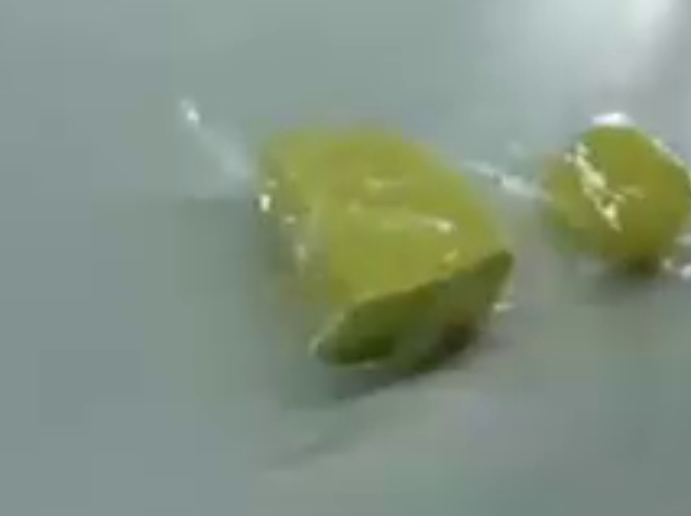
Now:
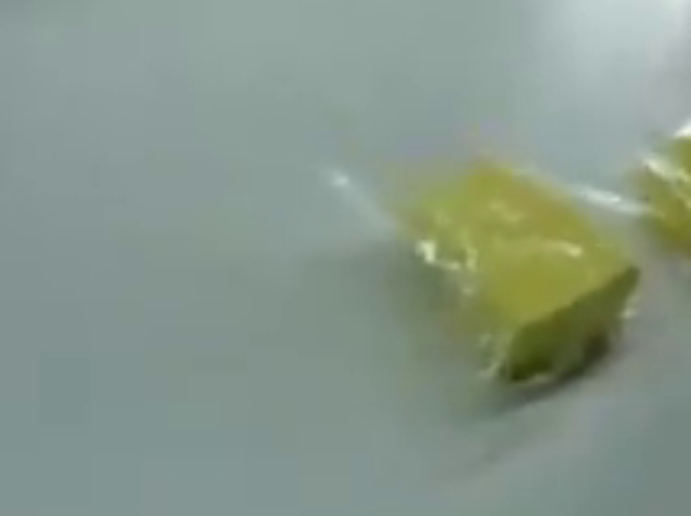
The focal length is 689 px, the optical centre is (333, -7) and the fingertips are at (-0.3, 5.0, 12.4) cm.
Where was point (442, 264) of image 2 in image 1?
[279, 220]
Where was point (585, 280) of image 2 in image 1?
[444, 261]
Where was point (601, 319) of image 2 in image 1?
[468, 308]
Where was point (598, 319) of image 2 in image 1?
[464, 307]
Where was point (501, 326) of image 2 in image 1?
[336, 299]
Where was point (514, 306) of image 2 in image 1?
[361, 282]
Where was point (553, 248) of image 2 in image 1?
[421, 222]
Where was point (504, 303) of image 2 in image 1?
[350, 277]
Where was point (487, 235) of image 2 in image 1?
[342, 199]
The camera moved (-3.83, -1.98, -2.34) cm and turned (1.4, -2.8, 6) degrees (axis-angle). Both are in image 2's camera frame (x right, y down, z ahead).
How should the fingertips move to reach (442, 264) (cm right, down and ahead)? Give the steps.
Match in image 1: (279, 220)
Lens distortion: too large to triangulate
Depth by eye ≈ 25.9 cm
Right of the camera ≈ 4.4 cm
Down from the camera ≈ 10.9 cm
From the fingertips = (right, down, depth) - fingertips = (4.4, 10.9, 25.9) - (-0.3, 5.0, 12.4) = (4.7, 5.9, 13.5) cm
Between the fingers? no
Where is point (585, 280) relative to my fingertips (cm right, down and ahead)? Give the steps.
Match in image 1: (444, 261)
Lens distortion: too large to triangulate
Depth by eye ≈ 24.6 cm
Right of the camera ≈ 10.1 cm
Down from the camera ≈ 11.5 cm
From the fingertips = (right, down, depth) - fingertips = (10.1, 11.5, 24.6) - (-0.3, 5.0, 12.4) = (10.4, 6.5, 12.2) cm
Between the fingers? no
